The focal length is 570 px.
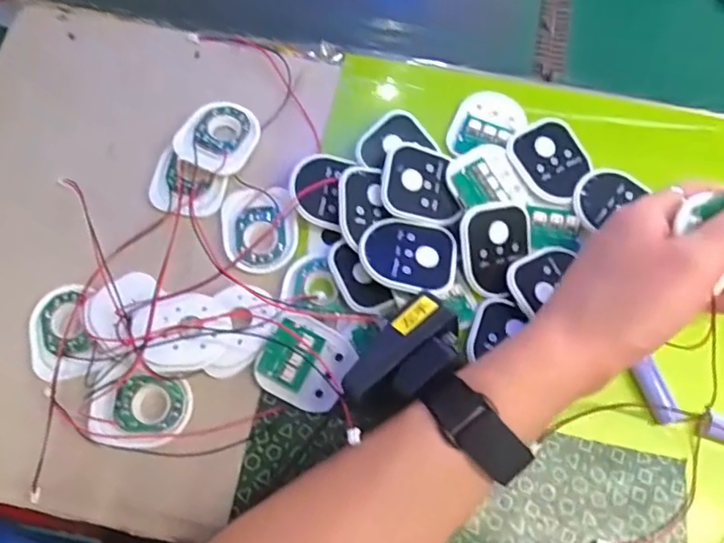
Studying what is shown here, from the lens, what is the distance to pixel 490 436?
266mm

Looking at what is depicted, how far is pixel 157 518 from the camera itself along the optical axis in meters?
0.311

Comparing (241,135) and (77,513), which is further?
(241,135)

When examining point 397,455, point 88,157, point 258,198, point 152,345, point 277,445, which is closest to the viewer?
point 397,455

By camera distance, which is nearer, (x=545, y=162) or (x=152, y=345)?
(x=152, y=345)

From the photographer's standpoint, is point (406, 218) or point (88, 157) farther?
point (88, 157)

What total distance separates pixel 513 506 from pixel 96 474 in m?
0.237

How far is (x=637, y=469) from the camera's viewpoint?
1.095 ft

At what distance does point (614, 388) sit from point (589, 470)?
0.167 feet

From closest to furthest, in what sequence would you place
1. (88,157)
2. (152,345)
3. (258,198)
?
(152,345) < (258,198) < (88,157)

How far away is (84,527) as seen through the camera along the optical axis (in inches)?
21.97

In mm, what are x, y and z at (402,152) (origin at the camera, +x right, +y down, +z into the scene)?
(25, -75, 361)

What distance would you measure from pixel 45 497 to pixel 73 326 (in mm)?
99

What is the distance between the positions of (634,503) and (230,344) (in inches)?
9.67

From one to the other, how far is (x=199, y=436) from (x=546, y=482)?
0.198 metres

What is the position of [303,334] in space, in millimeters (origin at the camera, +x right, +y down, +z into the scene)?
(-34, 36, 332)

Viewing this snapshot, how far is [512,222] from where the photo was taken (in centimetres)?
35.4

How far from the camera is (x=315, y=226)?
36.6 centimetres

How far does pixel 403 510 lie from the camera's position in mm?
263

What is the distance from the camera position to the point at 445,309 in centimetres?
29.7

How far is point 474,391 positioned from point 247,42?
0.989ft

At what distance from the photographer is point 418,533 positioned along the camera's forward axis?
0.270m

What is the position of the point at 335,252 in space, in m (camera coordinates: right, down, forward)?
(-0.017, -0.012, 0.352)
